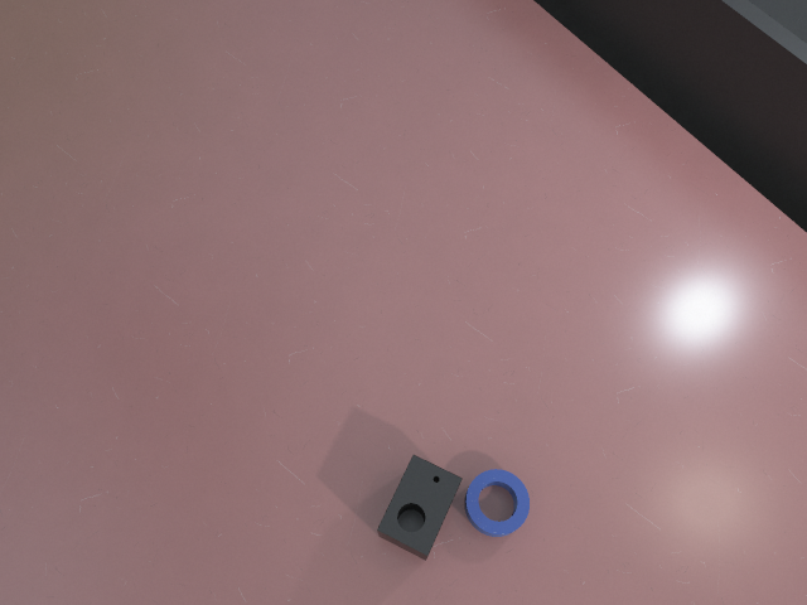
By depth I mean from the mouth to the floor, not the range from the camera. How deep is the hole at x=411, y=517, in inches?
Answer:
1.5
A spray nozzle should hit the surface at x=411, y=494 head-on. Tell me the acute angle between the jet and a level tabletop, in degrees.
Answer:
90
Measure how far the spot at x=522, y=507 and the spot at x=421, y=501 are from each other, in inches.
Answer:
3.5
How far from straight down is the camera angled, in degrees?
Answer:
24
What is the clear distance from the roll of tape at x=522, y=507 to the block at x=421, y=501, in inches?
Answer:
0.3
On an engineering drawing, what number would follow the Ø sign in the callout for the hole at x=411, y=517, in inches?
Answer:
0.9
